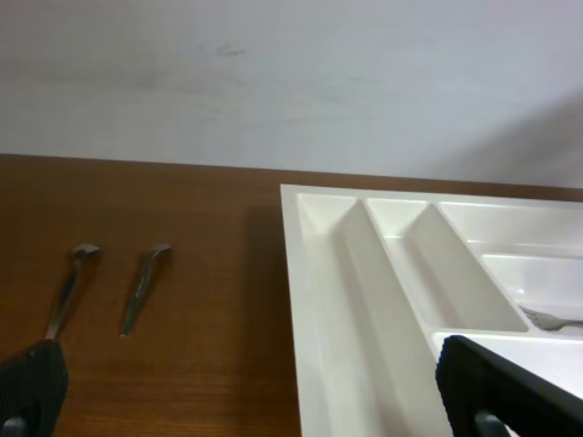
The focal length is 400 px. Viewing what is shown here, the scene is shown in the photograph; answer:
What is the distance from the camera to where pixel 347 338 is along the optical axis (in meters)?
0.348

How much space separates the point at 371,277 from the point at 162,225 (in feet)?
0.799

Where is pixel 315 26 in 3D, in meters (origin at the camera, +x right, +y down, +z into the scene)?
(0.031, -0.261, 0.537)

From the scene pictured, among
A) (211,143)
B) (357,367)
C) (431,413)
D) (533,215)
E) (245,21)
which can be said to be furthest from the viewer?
(211,143)

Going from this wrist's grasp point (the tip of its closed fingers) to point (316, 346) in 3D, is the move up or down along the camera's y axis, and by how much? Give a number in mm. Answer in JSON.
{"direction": "down", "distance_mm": 49}

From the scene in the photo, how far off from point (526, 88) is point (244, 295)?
1.710 feet

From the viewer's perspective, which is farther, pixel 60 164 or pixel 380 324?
pixel 60 164

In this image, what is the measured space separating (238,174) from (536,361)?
0.433 metres

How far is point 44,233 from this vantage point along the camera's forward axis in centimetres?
41.1

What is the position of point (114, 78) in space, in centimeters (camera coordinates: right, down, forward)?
(-25.3, -20.1, 54.2)

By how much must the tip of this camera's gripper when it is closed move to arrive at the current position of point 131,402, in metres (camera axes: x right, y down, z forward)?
(-0.100, 0.093, 0.165)

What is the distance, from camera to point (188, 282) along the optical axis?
374mm

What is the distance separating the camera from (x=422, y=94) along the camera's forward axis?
1.951ft

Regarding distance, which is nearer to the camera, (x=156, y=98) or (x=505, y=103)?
(x=156, y=98)

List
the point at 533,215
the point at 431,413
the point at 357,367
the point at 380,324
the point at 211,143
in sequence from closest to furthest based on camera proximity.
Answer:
1. the point at 431,413
2. the point at 357,367
3. the point at 380,324
4. the point at 533,215
5. the point at 211,143

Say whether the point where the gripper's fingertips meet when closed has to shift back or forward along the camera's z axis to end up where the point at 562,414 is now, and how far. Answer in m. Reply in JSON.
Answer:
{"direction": "back", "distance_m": 0.031}

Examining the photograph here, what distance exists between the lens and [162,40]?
20.70 inches

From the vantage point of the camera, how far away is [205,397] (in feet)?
0.892

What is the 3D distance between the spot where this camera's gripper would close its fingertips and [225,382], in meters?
0.212

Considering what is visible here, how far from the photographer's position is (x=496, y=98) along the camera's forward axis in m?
0.607

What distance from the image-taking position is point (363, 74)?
0.574 m

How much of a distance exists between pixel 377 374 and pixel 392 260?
9.7 cm

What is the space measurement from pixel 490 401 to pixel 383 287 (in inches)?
11.15

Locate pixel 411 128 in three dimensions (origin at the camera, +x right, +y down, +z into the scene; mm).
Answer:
(180, -138, 618)

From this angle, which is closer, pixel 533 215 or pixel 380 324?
pixel 380 324

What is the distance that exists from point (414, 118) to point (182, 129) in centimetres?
35.0

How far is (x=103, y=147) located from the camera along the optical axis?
1.920 ft
